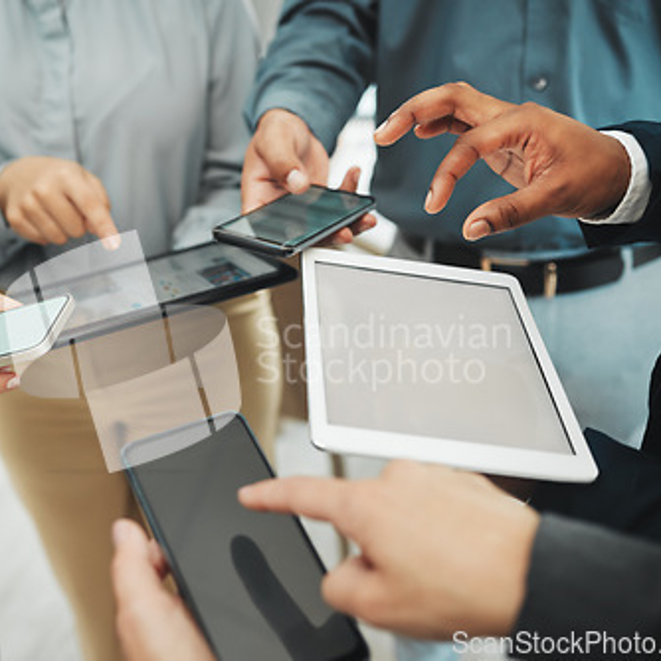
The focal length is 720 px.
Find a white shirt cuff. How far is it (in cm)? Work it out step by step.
Position in the image: (636, 185)
Edge pixels: (622, 224), (636, 139)
Size in the image = √((636 - 622)² + (224 - 139)²) = 86 px
Real size ≈ 6.2 cm
Depth = focal length × real size / size in the image = 720 × 6.2 / 86 = 51.9 cm
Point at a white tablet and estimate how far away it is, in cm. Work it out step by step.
Position in the image: (434, 369)
Edge pixels: (303, 297), (596, 468)
Size in the image = √((596 - 303)² + (468 - 297)²) = 339 px
Real size ≈ 22.8 cm
Depth = focal length × real size / size in the image = 720 × 22.8 / 339 = 48.4 cm
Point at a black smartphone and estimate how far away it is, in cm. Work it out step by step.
Position in the image: (295, 220)
Edge pixels: (218, 240), (373, 200)
Size in the image = √((373 - 218)² + (240 - 200)²) = 160 px
Real size ≈ 14.0 cm
Depth = focal length × real size / size in the image = 720 × 14.0 / 160 = 63.0 cm
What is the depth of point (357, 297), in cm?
52.4
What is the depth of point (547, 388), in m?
0.496
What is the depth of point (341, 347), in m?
0.491
